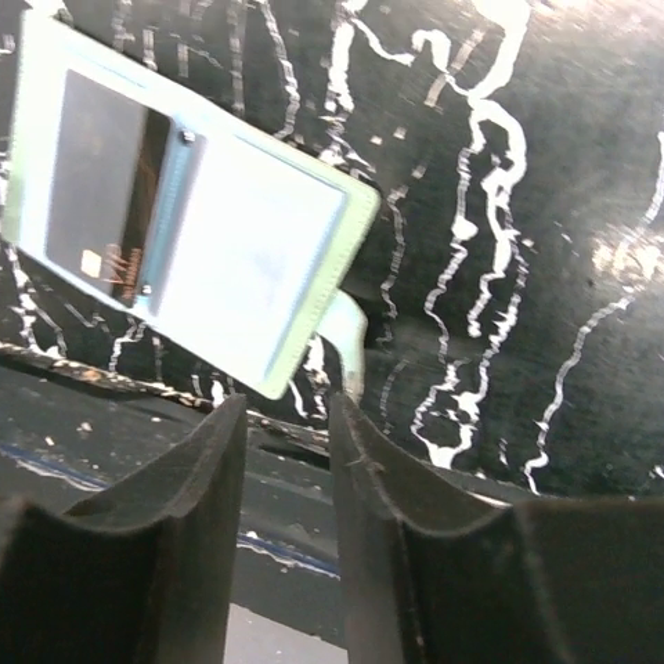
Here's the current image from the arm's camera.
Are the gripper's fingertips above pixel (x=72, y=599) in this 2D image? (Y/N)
Y

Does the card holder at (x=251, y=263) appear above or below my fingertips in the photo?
above

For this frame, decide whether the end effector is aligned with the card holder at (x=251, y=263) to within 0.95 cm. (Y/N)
N

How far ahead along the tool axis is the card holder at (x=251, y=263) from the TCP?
7.9 cm

